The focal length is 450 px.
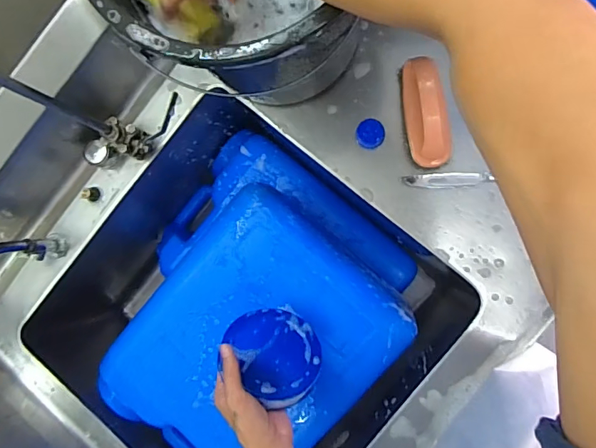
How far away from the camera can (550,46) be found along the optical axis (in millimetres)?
214

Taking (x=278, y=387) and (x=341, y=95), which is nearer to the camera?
(x=278, y=387)

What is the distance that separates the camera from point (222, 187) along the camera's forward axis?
2.665 feet

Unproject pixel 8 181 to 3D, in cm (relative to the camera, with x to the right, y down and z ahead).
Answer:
(-42.8, -6.3, 67.1)

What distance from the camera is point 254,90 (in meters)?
0.61

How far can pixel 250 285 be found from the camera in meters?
0.62

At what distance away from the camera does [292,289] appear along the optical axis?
2.021ft

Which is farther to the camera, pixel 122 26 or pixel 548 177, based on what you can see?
pixel 122 26

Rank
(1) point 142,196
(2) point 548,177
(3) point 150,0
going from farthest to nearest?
(1) point 142,196, (3) point 150,0, (2) point 548,177

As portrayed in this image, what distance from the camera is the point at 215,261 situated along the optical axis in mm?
634

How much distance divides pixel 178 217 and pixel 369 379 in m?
0.49

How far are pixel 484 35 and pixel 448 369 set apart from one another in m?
0.49

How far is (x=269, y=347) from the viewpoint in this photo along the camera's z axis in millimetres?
540

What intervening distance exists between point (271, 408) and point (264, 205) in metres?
0.26

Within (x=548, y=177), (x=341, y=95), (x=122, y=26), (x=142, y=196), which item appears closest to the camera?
(x=548, y=177)

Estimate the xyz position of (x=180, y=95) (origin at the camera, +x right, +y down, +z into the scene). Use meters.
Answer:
(-0.171, -0.185, 0.656)

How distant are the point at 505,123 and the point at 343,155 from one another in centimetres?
42.1

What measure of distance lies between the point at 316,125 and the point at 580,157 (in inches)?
18.86

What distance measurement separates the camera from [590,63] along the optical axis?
201 mm

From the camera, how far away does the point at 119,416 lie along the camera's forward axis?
2.272 feet

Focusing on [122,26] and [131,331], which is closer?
[122,26]

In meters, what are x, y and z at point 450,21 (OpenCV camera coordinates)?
(0.087, -0.116, 0.259)

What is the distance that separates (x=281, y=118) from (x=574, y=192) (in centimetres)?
50.7
